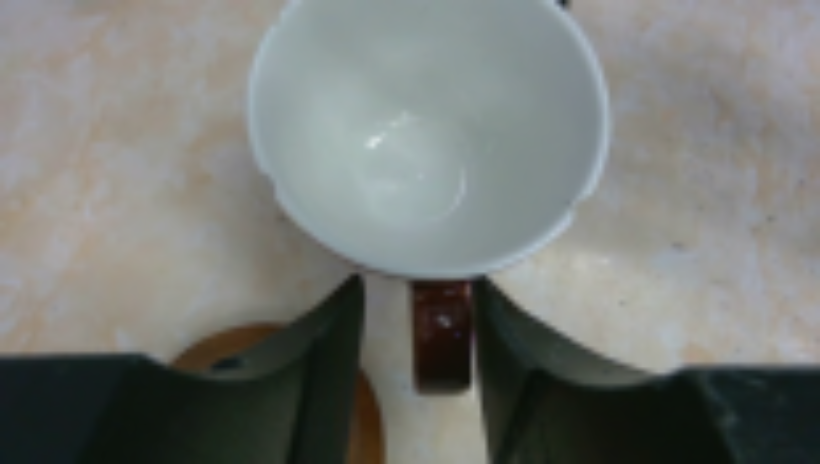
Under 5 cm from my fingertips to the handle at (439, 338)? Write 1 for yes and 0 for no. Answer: 1
